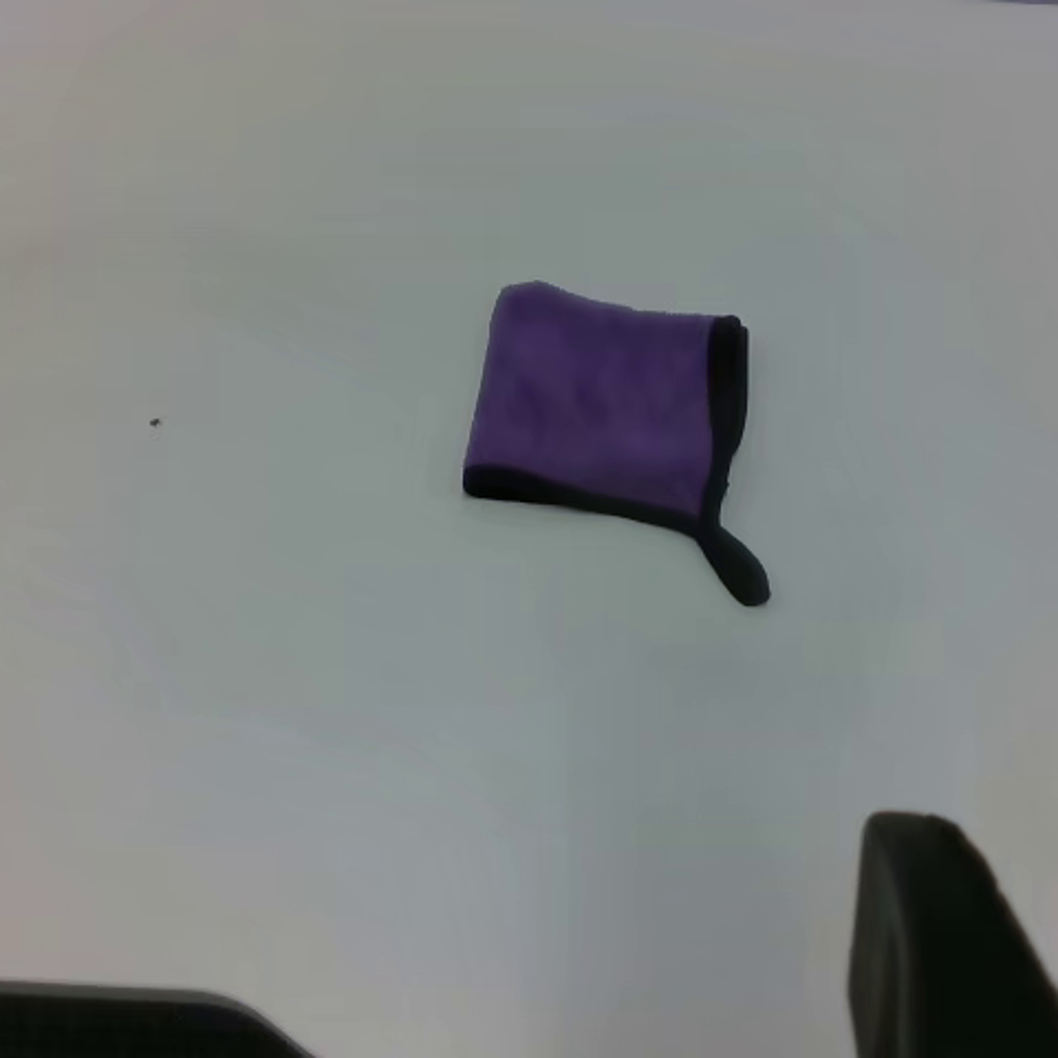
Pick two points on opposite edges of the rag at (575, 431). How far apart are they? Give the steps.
True span ≈ 11.2 cm
Edges: (475, 414), (733, 459)
Apparent span = √((733 - 475)² + (459 - 414)²) = 262 px
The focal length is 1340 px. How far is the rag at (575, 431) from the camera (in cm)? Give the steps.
Depth = focal length × true span / apparent span = 1340 × 11.2 / 262 = 57.3 cm
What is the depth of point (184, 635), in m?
0.531
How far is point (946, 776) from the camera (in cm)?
50.1
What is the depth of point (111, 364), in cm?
61.0
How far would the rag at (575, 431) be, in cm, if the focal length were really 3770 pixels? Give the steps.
Depth = focal length × true span / apparent span = 3770 × 11.2 / 262 = 161.2 cm
